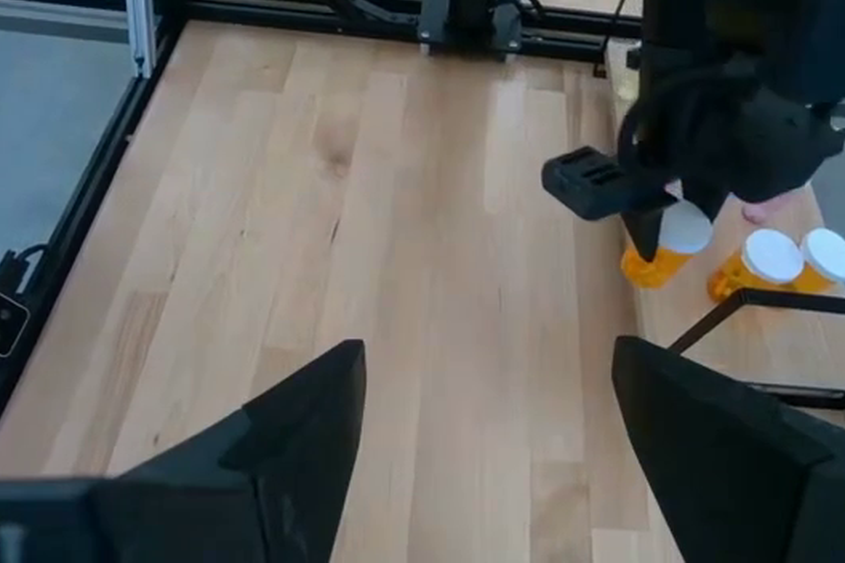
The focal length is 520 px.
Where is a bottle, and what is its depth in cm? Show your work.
Location: (687, 227)
Endpoints: (632, 281), (701, 212)
Apparent size = √((701 − 632)² + (281 − 212)²) = 98 px
True size ≈ 7.5 cm
Depth = focal length × true size / apparent size = 520 × 7.5 / 98 = 39.8 cm
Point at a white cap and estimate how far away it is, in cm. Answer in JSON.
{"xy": [828, 253], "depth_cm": 40.0}
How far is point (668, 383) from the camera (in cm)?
8.5
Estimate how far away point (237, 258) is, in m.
0.493
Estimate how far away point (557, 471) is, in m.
0.420
